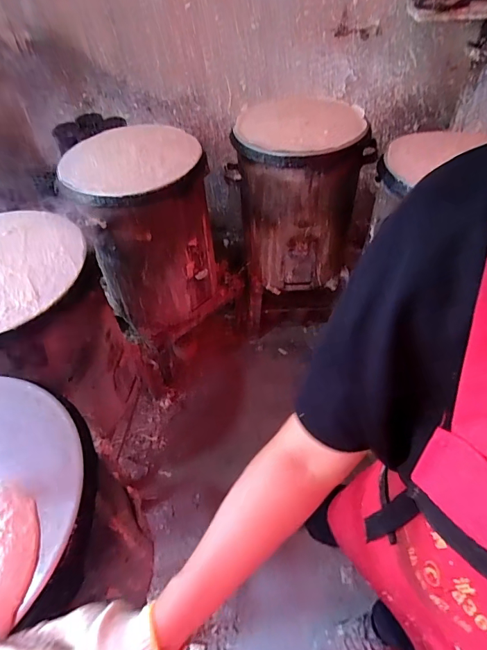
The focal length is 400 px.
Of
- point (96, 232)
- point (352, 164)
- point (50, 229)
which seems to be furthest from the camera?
point (352, 164)

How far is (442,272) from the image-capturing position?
0.22 meters

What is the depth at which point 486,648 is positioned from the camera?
391 mm

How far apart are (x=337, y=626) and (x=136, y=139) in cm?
142.6

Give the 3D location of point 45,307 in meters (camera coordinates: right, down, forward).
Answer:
(-0.367, -0.035, 0.718)

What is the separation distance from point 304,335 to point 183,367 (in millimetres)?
537

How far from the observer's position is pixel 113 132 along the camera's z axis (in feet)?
3.76

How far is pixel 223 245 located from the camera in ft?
7.17

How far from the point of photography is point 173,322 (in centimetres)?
132.5

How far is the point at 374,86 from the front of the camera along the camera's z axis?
1648mm

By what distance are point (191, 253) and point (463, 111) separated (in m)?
1.10

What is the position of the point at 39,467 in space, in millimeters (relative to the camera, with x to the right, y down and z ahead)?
(-270, 185, 519)

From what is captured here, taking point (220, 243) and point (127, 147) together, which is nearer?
point (127, 147)

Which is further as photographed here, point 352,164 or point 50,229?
point 352,164

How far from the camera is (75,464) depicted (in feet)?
1.73

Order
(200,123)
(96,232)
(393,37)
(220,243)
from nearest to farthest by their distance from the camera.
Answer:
(96,232) < (393,37) < (200,123) < (220,243)

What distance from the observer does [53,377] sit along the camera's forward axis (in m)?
0.86

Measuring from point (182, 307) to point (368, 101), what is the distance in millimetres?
1212

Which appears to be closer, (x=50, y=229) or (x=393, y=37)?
(x=50, y=229)

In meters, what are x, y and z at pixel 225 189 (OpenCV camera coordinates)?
(-0.105, -0.722, 2.071)

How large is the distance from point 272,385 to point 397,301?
4.671 ft

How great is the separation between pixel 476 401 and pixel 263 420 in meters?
1.36

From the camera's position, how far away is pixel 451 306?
223 millimetres
